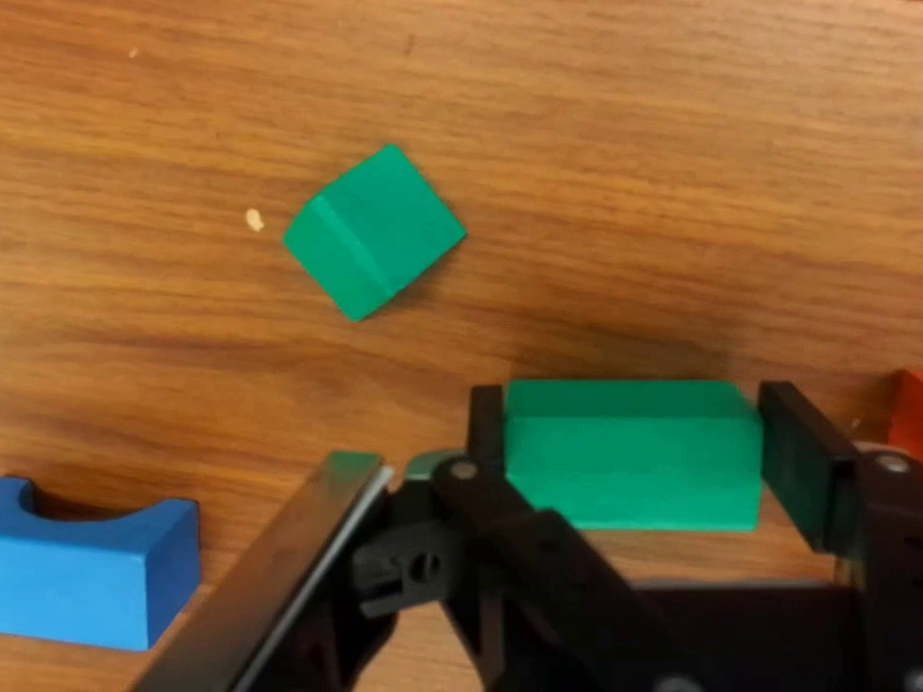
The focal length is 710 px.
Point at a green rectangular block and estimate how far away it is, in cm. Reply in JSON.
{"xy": [629, 470], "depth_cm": 16.0}
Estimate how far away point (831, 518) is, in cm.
13.2
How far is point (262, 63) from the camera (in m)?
0.17
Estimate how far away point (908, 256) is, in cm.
17.9
